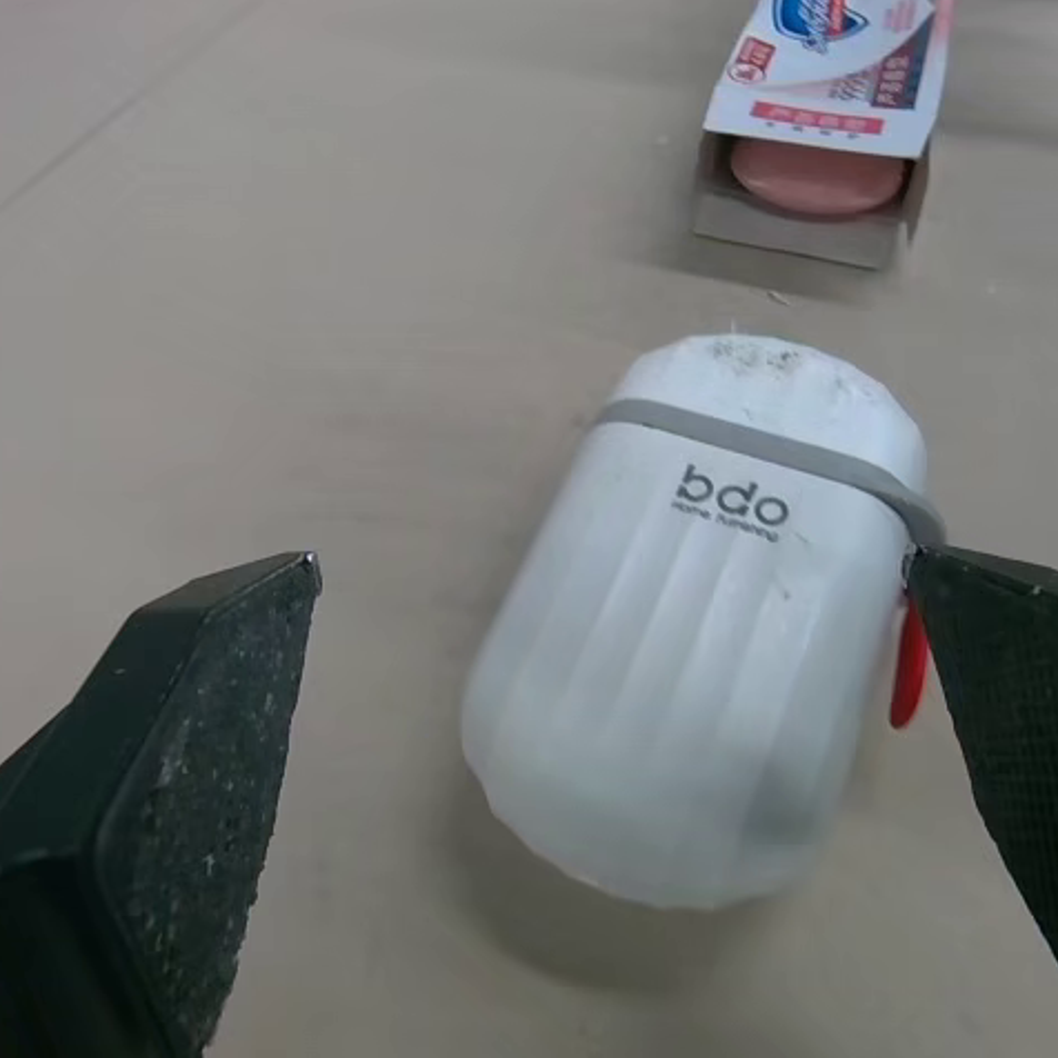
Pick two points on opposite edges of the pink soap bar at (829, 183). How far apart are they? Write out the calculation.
True size ≈ 4.5 cm
Opposite edges: (732, 170), (897, 193)
Size in pixels = √((897 − 732)² + (193 − 170)²) = 167 px
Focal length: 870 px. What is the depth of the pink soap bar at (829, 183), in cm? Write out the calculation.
Depth = focal length × true size ÷ size in pixels = 870 × 4.5 ÷ 167 = 23.4 cm
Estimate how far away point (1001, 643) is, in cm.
8.3
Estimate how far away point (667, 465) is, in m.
0.15
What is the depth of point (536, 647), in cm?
13.0
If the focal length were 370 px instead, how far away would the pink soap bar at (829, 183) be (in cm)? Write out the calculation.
Depth = focal length × true size ÷ size in pixels = 370 × 4.5 ÷ 167 = 10.0 cm
